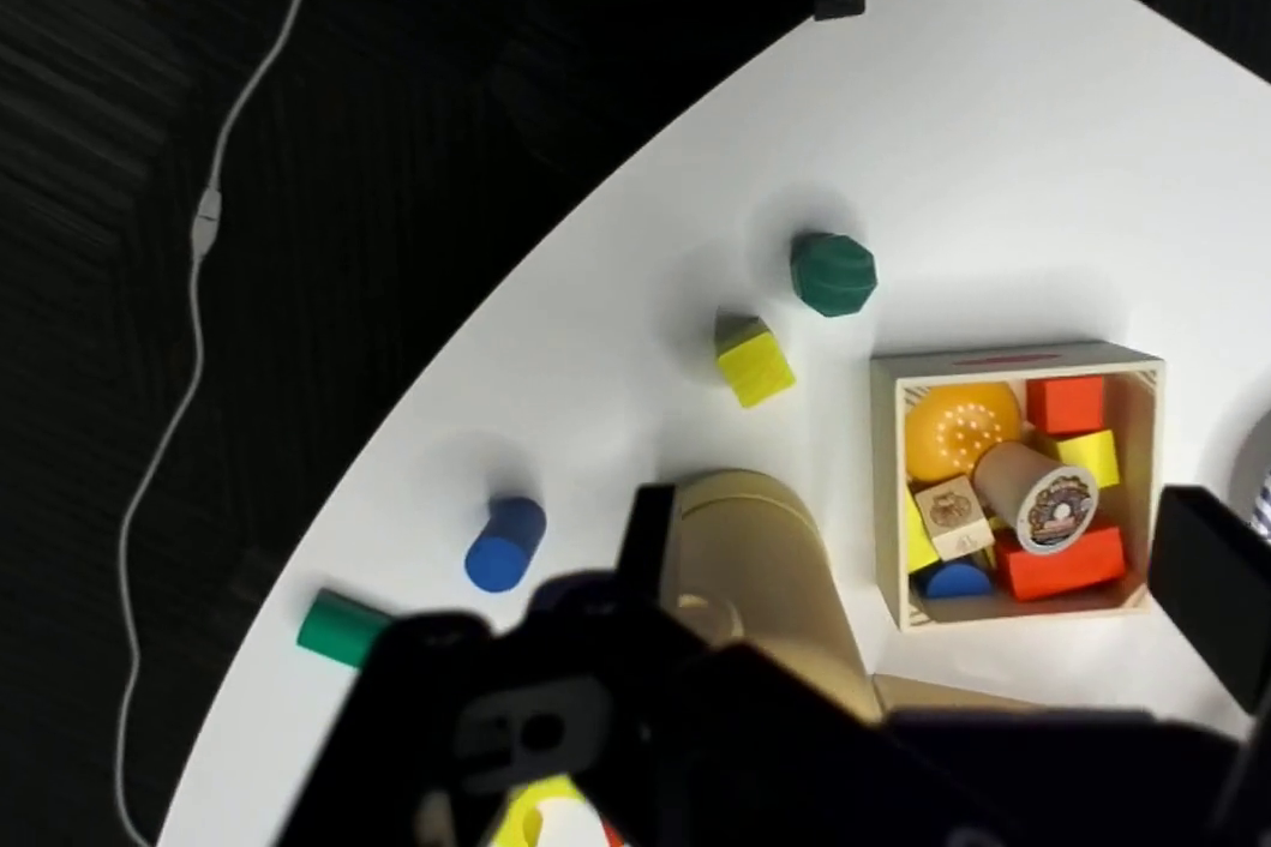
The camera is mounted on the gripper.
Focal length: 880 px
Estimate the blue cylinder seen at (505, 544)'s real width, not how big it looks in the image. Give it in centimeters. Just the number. 2.8
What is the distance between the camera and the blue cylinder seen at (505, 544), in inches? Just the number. 16.7
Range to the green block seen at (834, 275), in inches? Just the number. 16.6
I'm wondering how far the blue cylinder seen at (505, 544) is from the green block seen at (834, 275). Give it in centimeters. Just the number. 20.4
